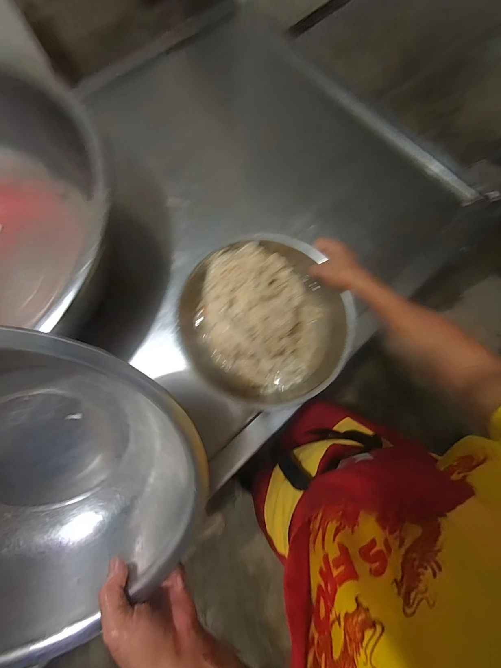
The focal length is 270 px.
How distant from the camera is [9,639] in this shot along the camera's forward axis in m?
0.268

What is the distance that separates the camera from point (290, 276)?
0.578 metres

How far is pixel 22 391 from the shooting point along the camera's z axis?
0.295 meters

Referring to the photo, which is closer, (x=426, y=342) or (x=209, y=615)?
(x=426, y=342)

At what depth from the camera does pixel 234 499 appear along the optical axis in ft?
3.998

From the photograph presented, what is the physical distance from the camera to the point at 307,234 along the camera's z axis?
0.677 m

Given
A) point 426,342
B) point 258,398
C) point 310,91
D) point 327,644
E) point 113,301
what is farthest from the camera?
point 310,91

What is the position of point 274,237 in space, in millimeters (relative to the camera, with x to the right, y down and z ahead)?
(48, -193, 538)

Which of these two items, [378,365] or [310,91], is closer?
[310,91]

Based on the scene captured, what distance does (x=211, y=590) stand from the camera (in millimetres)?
1145

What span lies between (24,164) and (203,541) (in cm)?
142.8

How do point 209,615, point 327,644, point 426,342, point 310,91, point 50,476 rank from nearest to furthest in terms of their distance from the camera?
point 327,644 < point 50,476 < point 426,342 < point 310,91 < point 209,615

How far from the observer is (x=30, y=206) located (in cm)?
65.3

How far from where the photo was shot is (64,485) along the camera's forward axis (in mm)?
346

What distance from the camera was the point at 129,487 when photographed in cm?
36.0

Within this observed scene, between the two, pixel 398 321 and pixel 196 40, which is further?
pixel 196 40

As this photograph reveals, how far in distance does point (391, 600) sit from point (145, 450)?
29.2 centimetres

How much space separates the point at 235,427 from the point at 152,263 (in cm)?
51.1

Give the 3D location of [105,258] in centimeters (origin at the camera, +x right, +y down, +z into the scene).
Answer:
(-32.8, -17.0, 60.9)

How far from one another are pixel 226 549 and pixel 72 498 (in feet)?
3.625

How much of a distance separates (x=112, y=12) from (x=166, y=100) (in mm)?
1584

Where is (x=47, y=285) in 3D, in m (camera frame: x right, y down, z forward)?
(-0.457, -0.109, 0.606)

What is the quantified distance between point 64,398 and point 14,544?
0.183m
